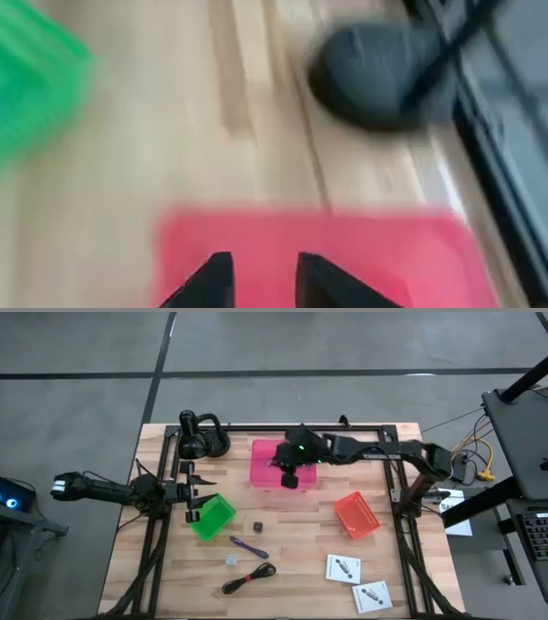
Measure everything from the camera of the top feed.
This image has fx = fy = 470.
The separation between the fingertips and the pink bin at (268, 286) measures 21 cm.
